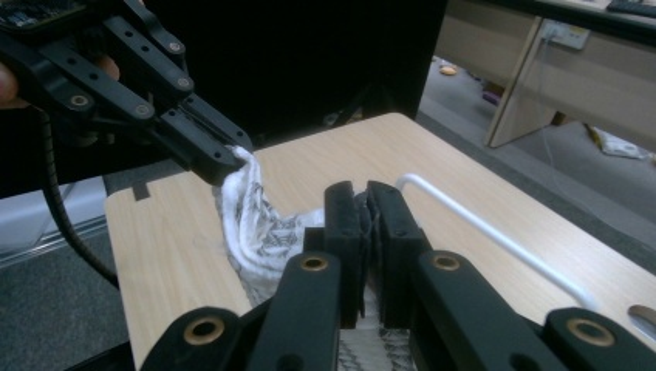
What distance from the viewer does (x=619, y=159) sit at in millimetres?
1766

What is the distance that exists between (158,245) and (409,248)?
447mm

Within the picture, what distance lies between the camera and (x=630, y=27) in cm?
86.2

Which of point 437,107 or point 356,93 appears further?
point 437,107

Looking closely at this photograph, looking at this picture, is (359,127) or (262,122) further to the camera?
(262,122)

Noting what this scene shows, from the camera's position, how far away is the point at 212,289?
39.8 cm

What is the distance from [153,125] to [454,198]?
1.615ft

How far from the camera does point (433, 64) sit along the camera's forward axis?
2.698 m

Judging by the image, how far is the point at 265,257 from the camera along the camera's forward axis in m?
0.101

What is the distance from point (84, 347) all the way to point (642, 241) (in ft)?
6.557

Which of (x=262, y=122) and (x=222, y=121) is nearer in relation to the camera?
(x=222, y=121)

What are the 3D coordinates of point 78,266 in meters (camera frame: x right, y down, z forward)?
(-0.847, 0.277, 1.134)

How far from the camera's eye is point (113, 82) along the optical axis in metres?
0.139

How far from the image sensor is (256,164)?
0.496ft

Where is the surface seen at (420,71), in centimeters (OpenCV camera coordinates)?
(40.9, -50.2, 148.2)

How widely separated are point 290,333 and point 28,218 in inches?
63.07

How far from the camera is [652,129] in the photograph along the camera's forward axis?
4.087 ft

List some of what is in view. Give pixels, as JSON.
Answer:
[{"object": "cloth", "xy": [256, 224]}]
